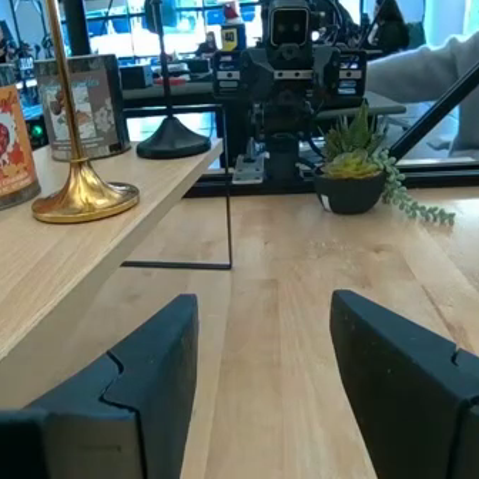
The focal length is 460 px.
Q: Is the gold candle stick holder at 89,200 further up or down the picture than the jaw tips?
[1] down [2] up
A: 2
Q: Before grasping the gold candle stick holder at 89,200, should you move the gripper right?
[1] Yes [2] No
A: 2
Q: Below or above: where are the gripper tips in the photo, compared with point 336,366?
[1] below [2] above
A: 2
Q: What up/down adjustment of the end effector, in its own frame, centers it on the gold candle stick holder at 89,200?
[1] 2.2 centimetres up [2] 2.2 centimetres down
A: 2
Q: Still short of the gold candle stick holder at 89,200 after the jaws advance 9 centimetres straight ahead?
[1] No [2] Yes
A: 2
